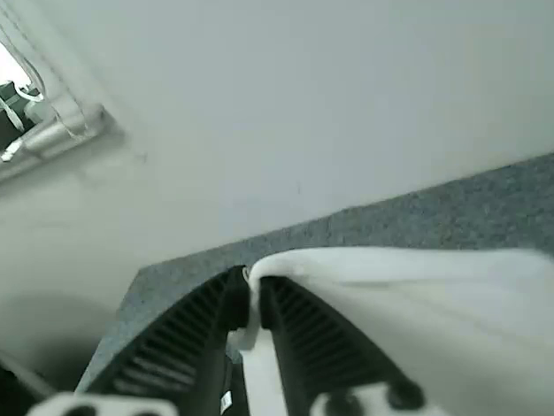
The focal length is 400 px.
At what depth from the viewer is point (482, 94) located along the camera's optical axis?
0.443 metres

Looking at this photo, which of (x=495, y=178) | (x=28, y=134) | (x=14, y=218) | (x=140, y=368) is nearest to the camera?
(x=140, y=368)

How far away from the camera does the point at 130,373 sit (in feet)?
0.276

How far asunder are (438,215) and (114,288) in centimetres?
59.9

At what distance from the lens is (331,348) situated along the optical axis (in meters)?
0.092

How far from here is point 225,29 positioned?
17.30 inches

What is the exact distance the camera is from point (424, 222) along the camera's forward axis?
484mm

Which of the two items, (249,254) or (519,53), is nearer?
(519,53)

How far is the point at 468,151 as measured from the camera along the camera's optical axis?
487 millimetres

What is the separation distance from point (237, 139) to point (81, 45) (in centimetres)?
21.3

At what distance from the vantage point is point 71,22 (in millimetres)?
459

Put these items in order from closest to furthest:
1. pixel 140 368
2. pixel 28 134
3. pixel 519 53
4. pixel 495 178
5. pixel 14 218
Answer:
pixel 140 368 → pixel 519 53 → pixel 495 178 → pixel 28 134 → pixel 14 218

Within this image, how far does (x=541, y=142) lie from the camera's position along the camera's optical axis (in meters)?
0.466

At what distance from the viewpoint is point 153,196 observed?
1.987 feet

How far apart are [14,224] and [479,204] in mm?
728

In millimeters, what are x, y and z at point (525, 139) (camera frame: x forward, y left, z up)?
(467, -287, 79)

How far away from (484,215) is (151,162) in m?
0.433

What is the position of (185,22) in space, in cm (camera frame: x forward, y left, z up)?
(44.1, 10.1, 20.4)

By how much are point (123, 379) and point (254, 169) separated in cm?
47.2

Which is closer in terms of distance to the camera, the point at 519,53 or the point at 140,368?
the point at 140,368

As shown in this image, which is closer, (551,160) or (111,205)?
(551,160)

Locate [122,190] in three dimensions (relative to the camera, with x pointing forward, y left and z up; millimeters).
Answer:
(609, 236, 26)

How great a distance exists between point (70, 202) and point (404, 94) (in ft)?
1.720
